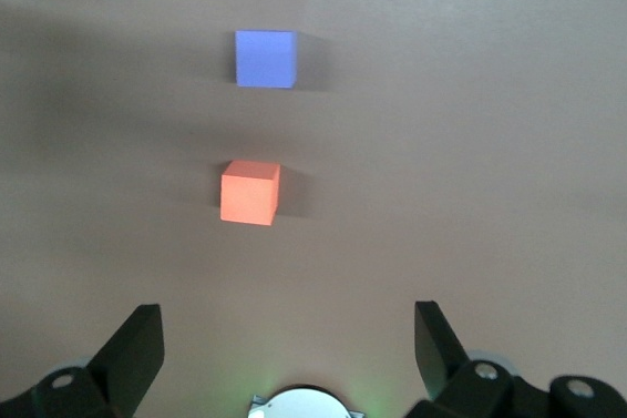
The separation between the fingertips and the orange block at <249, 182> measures 36 centimetres.
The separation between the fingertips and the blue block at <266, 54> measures 35 centimetres.
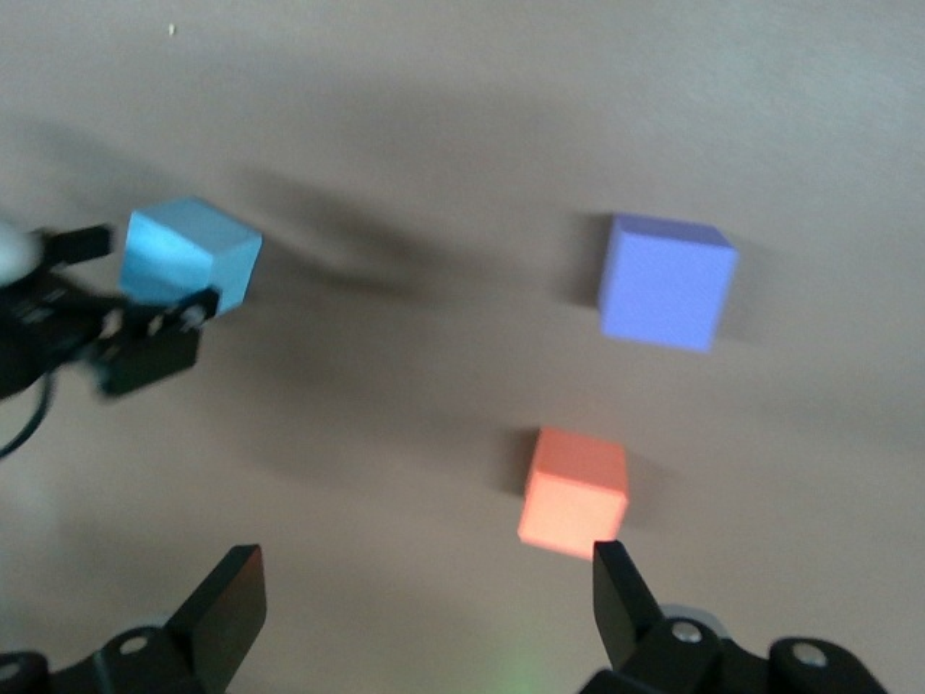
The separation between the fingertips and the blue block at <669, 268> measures 21 centimetres.
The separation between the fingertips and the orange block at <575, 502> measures 24 centimetres.
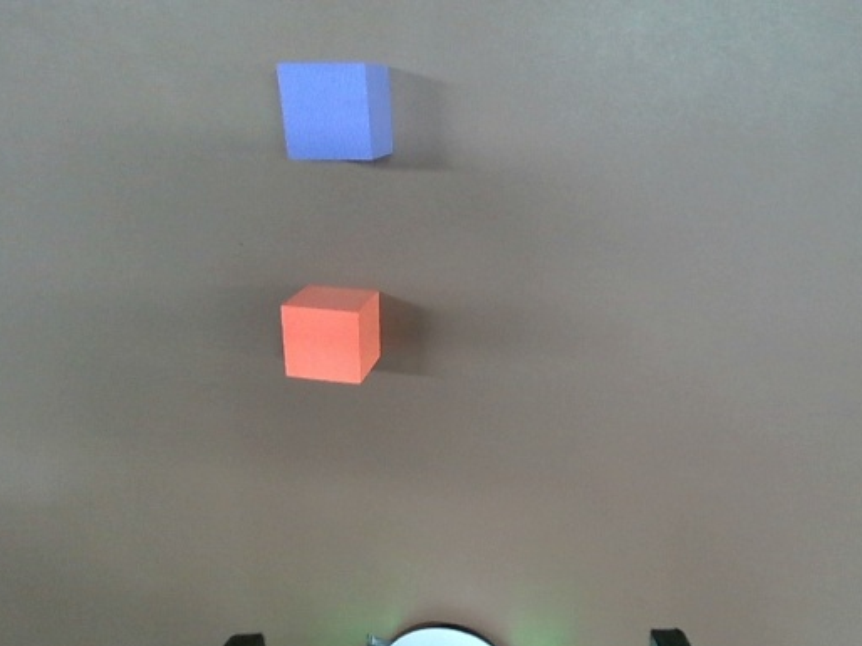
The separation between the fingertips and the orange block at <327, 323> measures 38 centimetres.
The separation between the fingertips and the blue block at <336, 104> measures 39 centimetres.
